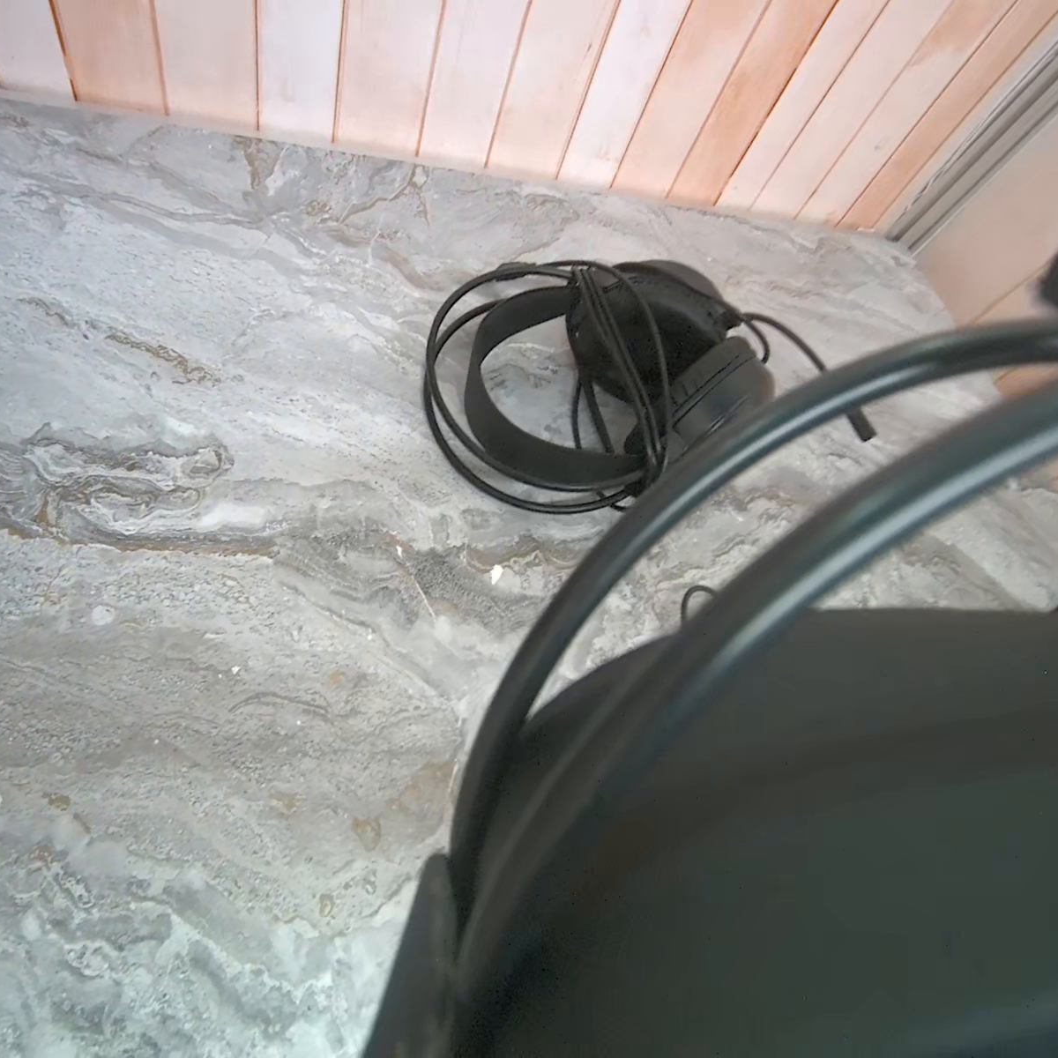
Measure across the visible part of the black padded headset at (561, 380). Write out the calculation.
Real size ≈ 20.5 cm
Edge pixels: (446, 458), (711, 282)
Apparent size = √((711 − 446)² + (458 − 282)²) = 318 px
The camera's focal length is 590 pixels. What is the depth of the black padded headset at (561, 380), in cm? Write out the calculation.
Depth = focal length × real size / apparent size = 590 × 20.5 / 318 = 38.0 cm
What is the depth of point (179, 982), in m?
0.250
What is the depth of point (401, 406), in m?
0.408
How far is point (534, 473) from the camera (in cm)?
39.3
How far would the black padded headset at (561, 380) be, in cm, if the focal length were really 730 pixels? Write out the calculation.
Depth = focal length × real size / apparent size = 730 × 20.5 / 318 = 47.1 cm
